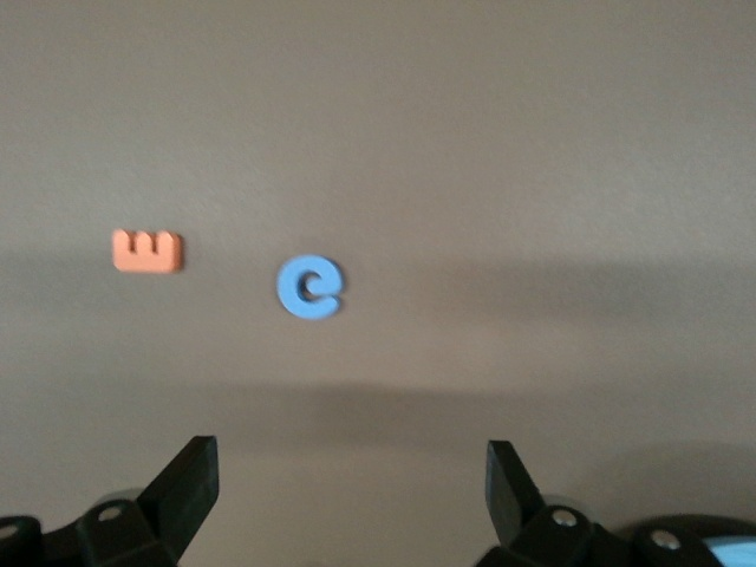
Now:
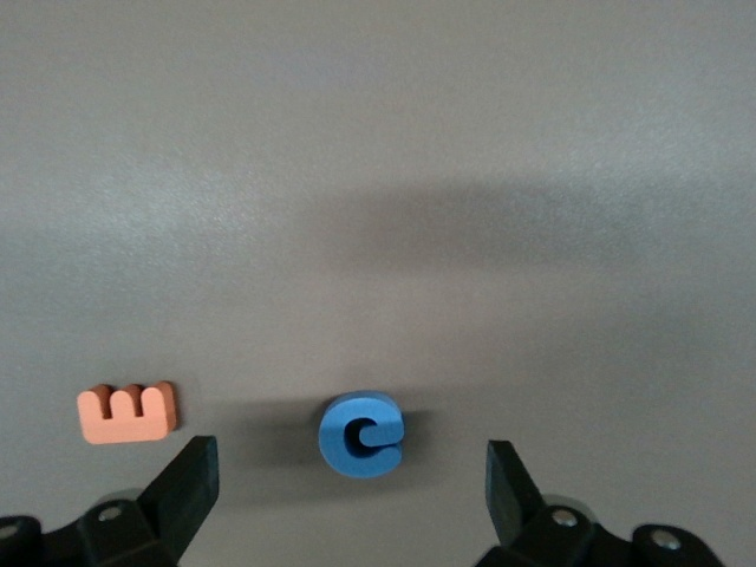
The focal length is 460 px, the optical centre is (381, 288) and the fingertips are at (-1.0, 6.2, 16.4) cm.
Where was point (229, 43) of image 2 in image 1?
out of view
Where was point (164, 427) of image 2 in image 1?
[172, 266]
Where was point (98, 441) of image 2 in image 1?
[124, 268]
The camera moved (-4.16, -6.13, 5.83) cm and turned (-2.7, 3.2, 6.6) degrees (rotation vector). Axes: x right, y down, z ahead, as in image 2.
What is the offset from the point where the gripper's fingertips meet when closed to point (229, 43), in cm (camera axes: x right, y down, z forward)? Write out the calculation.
In image 1: out of view, so can't triangulate
Estimated depth: about 15.5 cm
Right of the camera: about -5.2 cm
Down from the camera: about -8.4 cm
From the fingertips = (right, down, depth) - fingertips = (-5.2, -8.4, 15.5) - (-1.0, 6.2, 16.4) = (-4.2, -14.6, -0.9) cm
If I closed now, would that point be between the fingertips? no
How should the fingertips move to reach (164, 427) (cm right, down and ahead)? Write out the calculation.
In image 1: (172, 266)
Lens distortion: small
Corrected for the turn = (172, 266) rotated by (2.7, -3.2, -6.6) degrees = (137, 270)
Parallax in y = 270 - 427 = -157 px
Pixels from centre = 270 - 288 = -18 px
Depth = (focal length * move down - pixels from centre * move ahead) / parallax = (460 * (-6.13) - (-18) * 5.83) / (-157) = (-2819.8 - (-104.94)) / (-157) = -2714.86 / (-157) = 17.3 cm
Right of the camera: about -8.3 cm
Down from the camera: about 5.3 cm
From the fingertips = (right, down, depth) - fingertips = (-8.3, 5.3, 17.3) - (-1.0, 6.2, 16.4) = (-7.3, -0.9, 0.9) cm
If I closed now, would that point be between the fingertips? no
